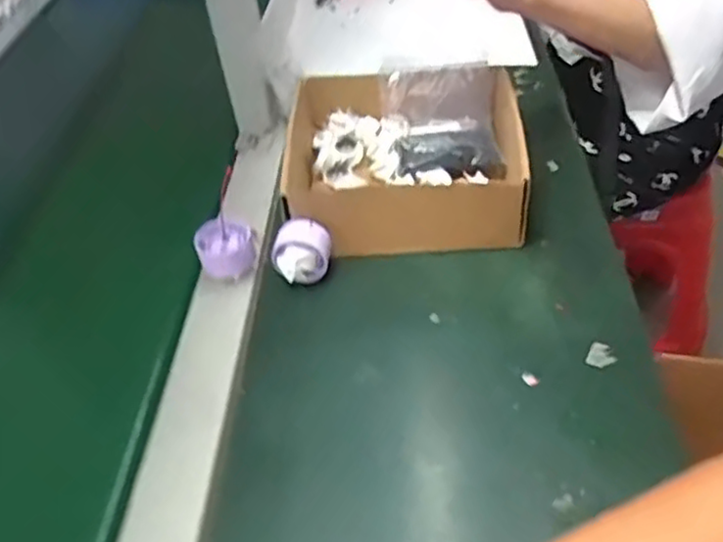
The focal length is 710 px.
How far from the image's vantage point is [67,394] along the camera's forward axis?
0.913m

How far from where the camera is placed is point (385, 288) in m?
0.587

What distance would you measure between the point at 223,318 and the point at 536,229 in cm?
27.9

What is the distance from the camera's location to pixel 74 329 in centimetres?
91.6

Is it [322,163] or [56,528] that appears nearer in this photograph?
[322,163]

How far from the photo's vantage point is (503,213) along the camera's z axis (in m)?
0.594

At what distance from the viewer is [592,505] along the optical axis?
0.434 meters

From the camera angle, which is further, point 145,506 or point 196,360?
point 196,360

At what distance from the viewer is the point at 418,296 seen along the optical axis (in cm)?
57.2

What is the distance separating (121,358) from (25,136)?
0.990 feet

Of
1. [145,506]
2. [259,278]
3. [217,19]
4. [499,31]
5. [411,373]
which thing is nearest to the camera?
[145,506]

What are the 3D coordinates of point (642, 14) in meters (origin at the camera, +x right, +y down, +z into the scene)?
(0.253, -0.232, 0.643)

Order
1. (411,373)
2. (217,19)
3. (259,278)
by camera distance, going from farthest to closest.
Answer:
(217,19)
(259,278)
(411,373)

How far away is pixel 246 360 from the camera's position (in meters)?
0.545

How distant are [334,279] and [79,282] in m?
0.462

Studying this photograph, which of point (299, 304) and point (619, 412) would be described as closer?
point (619, 412)

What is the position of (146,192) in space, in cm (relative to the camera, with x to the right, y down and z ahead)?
(-26.9, -9.9, 89.2)

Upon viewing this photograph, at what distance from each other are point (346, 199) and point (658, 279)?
782 mm

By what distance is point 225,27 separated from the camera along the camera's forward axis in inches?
26.98

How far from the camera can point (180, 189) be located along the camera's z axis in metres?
0.892

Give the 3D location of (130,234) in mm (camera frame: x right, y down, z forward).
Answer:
(-295, -47, 911)

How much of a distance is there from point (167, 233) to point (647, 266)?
762mm

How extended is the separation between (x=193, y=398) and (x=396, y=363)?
15.3 centimetres
